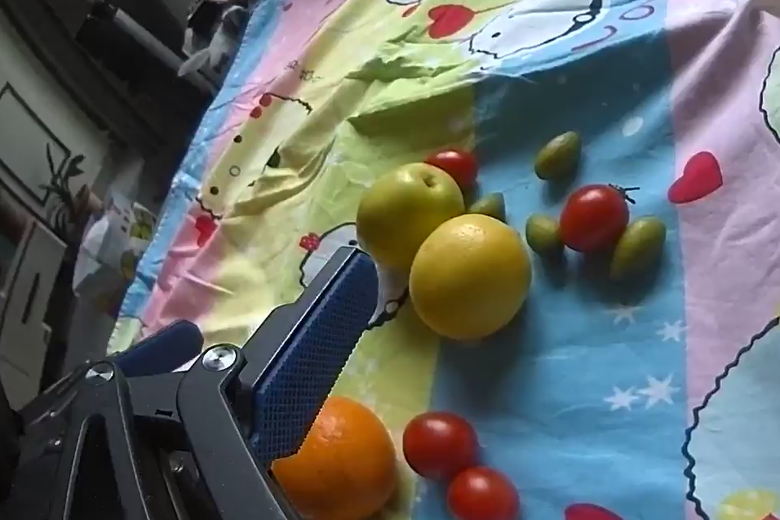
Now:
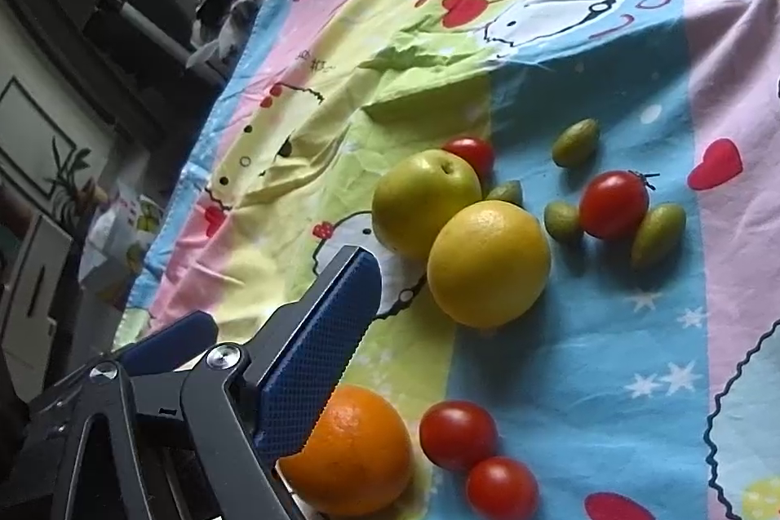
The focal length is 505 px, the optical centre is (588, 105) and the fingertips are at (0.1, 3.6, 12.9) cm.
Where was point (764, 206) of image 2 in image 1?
[744, 220]
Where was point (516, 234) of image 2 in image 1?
[497, 247]
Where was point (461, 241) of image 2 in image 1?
[442, 254]
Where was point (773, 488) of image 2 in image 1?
[750, 501]
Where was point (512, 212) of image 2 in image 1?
[492, 226]
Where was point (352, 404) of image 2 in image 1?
[337, 414]
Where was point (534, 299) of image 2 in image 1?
[515, 311]
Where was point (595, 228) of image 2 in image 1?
[575, 241]
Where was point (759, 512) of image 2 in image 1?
out of view
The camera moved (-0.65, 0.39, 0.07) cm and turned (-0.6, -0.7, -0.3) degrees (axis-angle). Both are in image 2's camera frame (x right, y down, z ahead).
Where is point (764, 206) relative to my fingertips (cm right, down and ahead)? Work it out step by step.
Match in image 1: (744, 220)
Lens distortion: too large to triangulate
Depth ~ 19.7 cm
Right of the camera ~ 7.3 cm
Down from the camera ~ 4.2 cm
From the fingertips = (right, down, depth) - fingertips = (7.3, 4.2, 19.7) - (0.1, 3.6, 12.9) = (7.2, 0.6, 6.8) cm
Between the fingers? no
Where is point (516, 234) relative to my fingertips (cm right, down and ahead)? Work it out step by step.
Match in image 1: (497, 247)
Lens distortion: too large to triangulate
Depth ~ 20.1 cm
Right of the camera ~ -2.9 cm
Down from the camera ~ 5.3 cm
From the fingertips = (right, down, depth) - fingertips = (-2.9, 5.3, 20.1) - (0.1, 3.6, 12.9) = (-3.0, 1.7, 7.2) cm
Between the fingers? no
